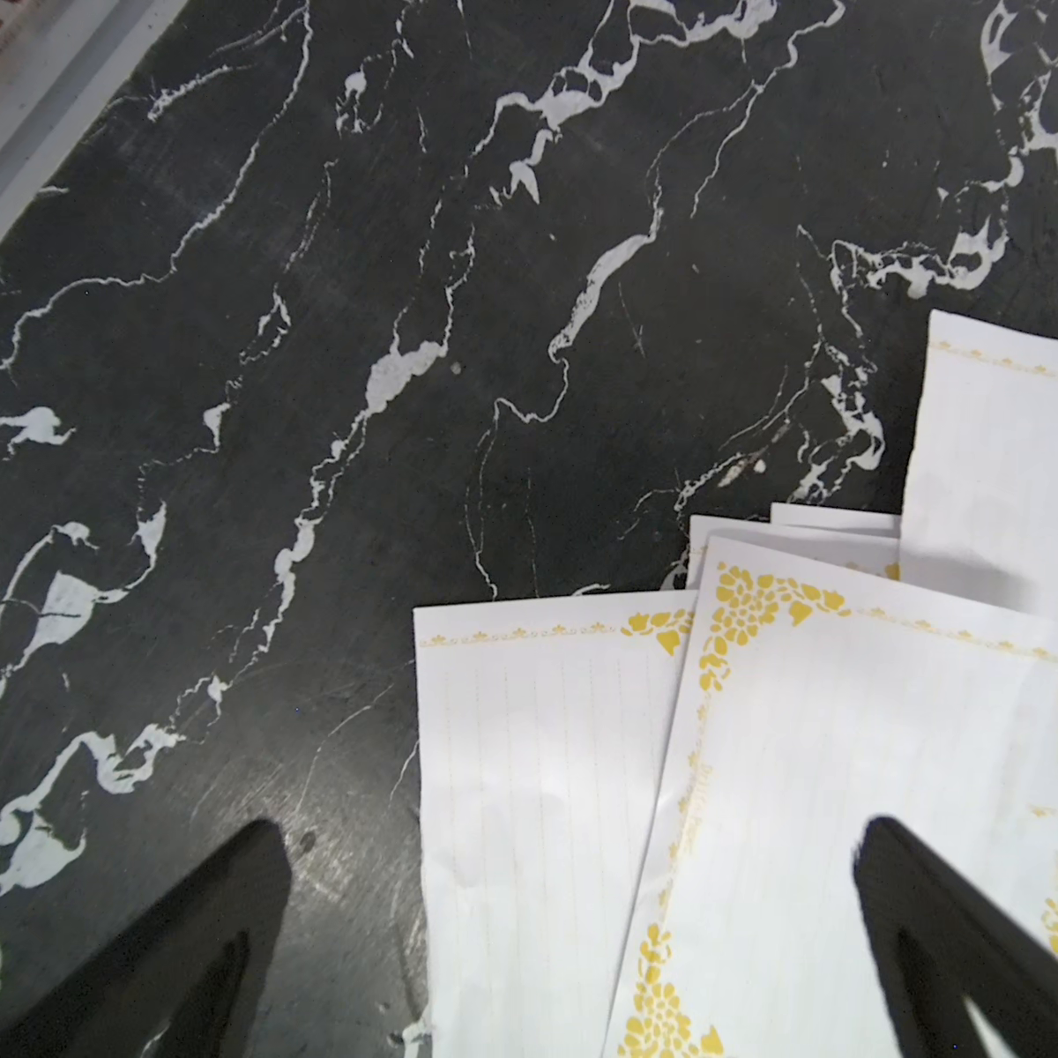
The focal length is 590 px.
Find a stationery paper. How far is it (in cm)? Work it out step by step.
Position in the image: (548, 681)
Edges: (422, 830), (650, 823)
Size in the image = √((650 − 422)² + (830 − 823)²) = 228 px
Real size ≈ 6.5 cm
Distance = focal length × real size ÷ size in the image = 590 × 6.5 ÷ 228 = 16.8 cm
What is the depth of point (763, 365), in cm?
18.7
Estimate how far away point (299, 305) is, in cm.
17.3
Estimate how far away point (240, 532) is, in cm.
16.7
